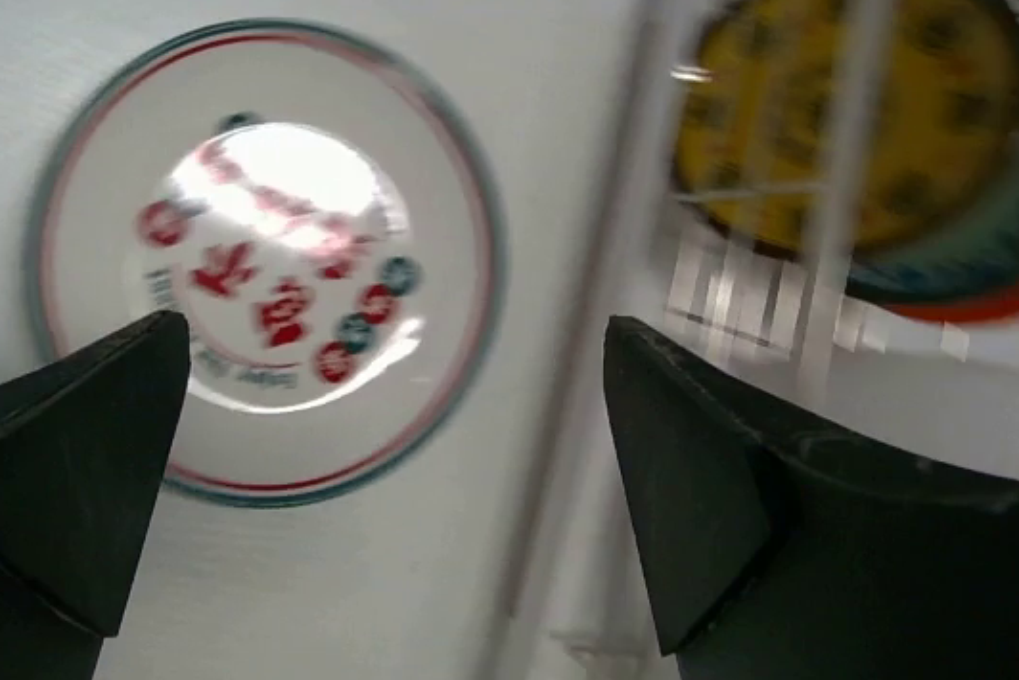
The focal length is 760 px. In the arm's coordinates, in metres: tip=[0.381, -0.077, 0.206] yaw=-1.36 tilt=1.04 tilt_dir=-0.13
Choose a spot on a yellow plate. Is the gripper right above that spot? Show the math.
Yellow plate: at (954, 94)
Spot straight below the gripper: (189, 313)
Error right in the picture ≈ 0.273 m
Error up in the picture ≈ 0.091 m
Picture right, in the arm's axes = (cos(yaw), sin(yaw)) = (cos(-1.36), sin(-1.36)) = (0.209, -0.978)
Picture up, in the arm's axes = (-sin(yaw), cos(yaw)) = (0.978, 0.209)
Move = error right · picture right + error up · picture up = 0.273 · (0.209, -0.978) + 0.091 · (0.978, 0.209) = (0.146, -0.248) m
Target = tip + move = (0.381, -0.077) + (0.146, -0.248) = (0.527, -0.325) m
Length of the move = √(0.146² + (-0.248)²) = 0.288 m
Lined up (within 0.02 m)? 0.288 ≥ 0.02, so no
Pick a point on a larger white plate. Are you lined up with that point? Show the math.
Larger white plate: at (269, 181)
Spot straight below the gripper: (189, 313)
Error right in the picture ≈ 0.032 m
Error up in the picture ≈ 0.057 m
Picture right, in the arm's axes = (cos(yaw), sin(yaw)) = (cos(-1.36), sin(-1.36)) = (0.209, -0.978)
Picture up, in the arm's axes = (-sin(yaw), cos(yaw)) = (0.978, 0.209)
Move = error right · picture right + error up · picture up = 0.032 · (0.209, -0.978) + 0.057 · (0.978, 0.209) = (0.062, -0.019) m
Target = tip + move = (0.381, -0.077) + (0.062, -0.019) = (0.443, -0.096) m
Length of the move = √(0.062² + (-0.019)²) = 0.065 m
Lined up (within 0.02 m)? 0.065 ≥ 0.02, so no
